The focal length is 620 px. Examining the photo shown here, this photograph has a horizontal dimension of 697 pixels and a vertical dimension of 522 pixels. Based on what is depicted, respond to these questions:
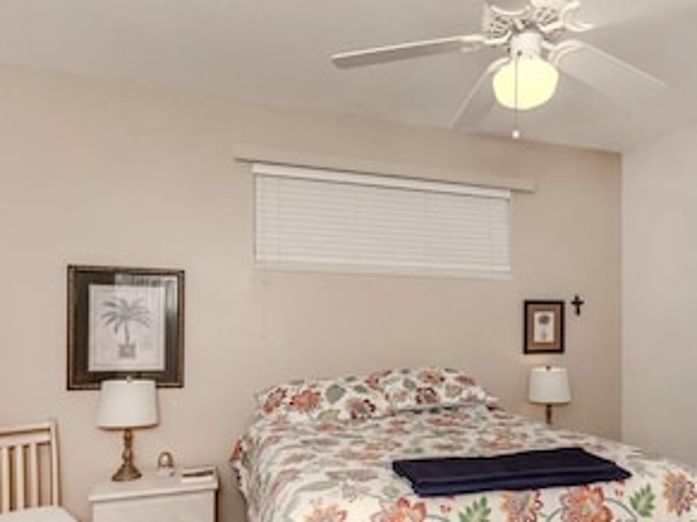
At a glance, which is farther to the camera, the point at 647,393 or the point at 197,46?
the point at 647,393

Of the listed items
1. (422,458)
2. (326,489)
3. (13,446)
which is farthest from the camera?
(13,446)

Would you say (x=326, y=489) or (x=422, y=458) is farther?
(x=422, y=458)

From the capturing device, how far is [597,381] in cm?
424

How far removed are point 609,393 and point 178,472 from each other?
2.97 meters

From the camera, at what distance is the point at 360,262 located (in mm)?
3897

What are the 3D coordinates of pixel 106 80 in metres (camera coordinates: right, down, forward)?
(-1.26, -0.94, 3.68)

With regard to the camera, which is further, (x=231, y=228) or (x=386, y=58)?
(x=231, y=228)

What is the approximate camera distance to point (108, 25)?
3.07 meters

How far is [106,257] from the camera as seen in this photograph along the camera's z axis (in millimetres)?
3558

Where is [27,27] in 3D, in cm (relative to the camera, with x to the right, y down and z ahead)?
(-140, -102, 316)

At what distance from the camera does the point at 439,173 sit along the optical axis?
158 inches

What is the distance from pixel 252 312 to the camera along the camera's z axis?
3710 millimetres

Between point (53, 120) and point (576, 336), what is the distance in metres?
3.46

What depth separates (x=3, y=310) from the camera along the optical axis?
3414 millimetres

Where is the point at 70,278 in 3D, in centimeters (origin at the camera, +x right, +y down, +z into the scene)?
(-141, 13, 347)

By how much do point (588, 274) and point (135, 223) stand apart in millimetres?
2990

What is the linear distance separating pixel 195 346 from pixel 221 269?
1.51 feet

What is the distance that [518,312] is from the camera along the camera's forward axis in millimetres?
4114

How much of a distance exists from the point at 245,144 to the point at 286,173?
273 millimetres

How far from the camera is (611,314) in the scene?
4.35 meters

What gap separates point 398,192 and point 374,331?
91 centimetres

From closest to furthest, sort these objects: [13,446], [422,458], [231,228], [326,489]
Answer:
[326,489] < [422,458] < [13,446] < [231,228]
